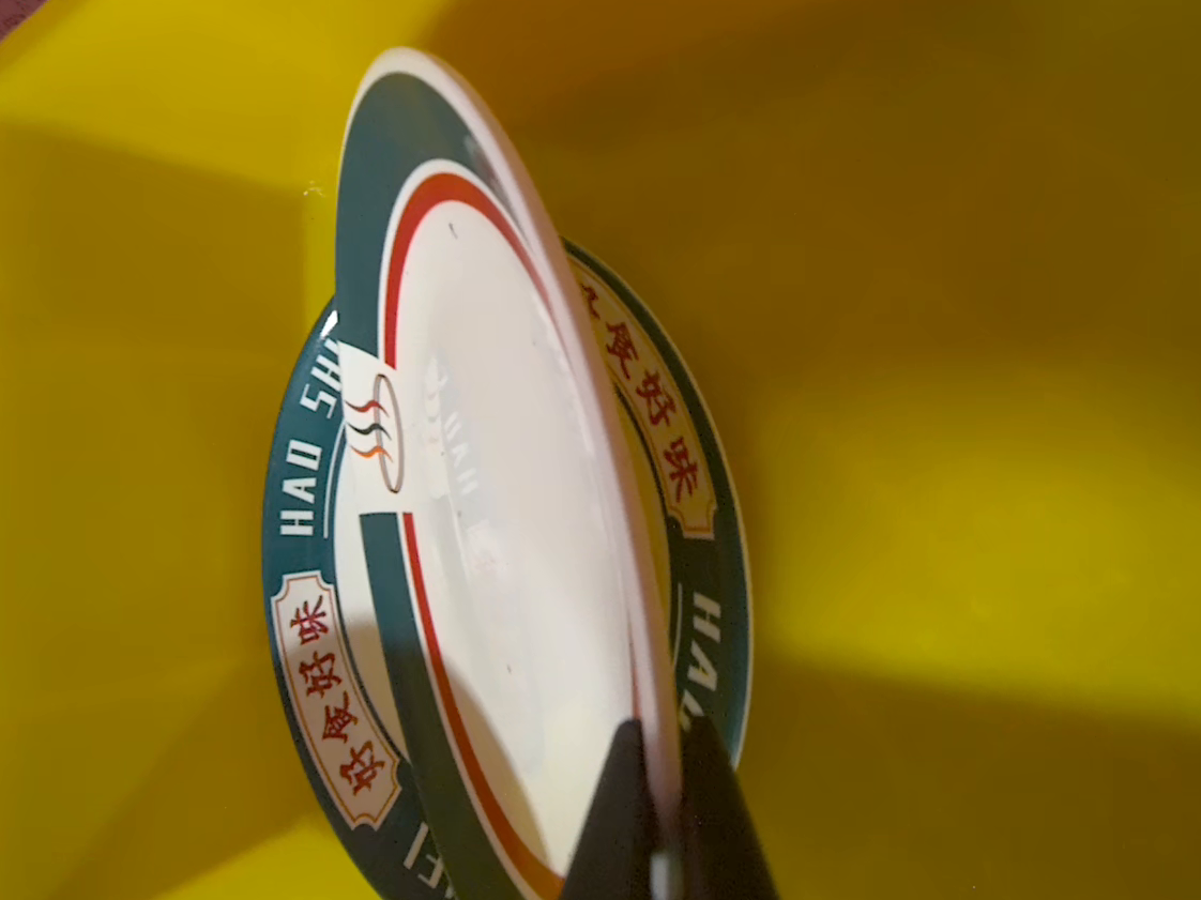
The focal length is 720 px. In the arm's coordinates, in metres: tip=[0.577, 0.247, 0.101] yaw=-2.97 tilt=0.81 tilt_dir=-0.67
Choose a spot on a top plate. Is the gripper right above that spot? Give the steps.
Top plate: pixel (486, 469)
Where the gripper would land: (846, 637)
Offset right in the picture: about -0.058 m
Offset up in the picture: about 0.034 m
Picture right, in the arm's axes = (cos(yaw), sin(yaw)) = (cos(-2.97), sin(-2.97)) = (-0.985, -0.171)
Picture up, in the arm's axes = (-sin(yaw), cos(yaw)) = (0.171, -0.985)
Move = offset right * picture right + offset up * picture up = -0.058 * (-0.985, -0.171) + 0.034 * (0.171, -0.985) = (0.063, -0.024) m
Goal = tip + move = (0.577, 0.247) + (0.063, -0.024) = (0.640, 0.223) m
Distance to move = sqrt(0.063^2 + (-0.024)^2) = 0.067 m
Lined up (within 0.02 m)? 0.067 >= 0.02, so no
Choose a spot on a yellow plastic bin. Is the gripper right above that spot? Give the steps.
Yellow plastic bin: pixel (1107, 103)
Where the gripper would land: (846, 637)
Offset right in the picture: about 0.054 m
Offset up in the picture: about 0.096 m
Picture right, in the arm's axes = (cos(yaw), sin(yaw)) = (cos(-2.97), sin(-2.97)) = (-0.985, -0.171)
Picture up, in the arm's axes = (-sin(yaw), cos(yaw)) = (0.171, -0.985)
Move = offset right * picture right + offset up * picture up = 0.054 * (-0.985, -0.171) + 0.096 * (0.171, -0.985) = (-0.037, -0.104) m
Goal = tip + move = (0.577, 0.247) + (-0.037, -0.104) = (0.540, 0.143) m
Distance to move = sqrt((-0.037)^2 + (-0.104)^2) = 0.110 m
Lined up (within 0.02 m)? 0.110 >= 0.02, so no
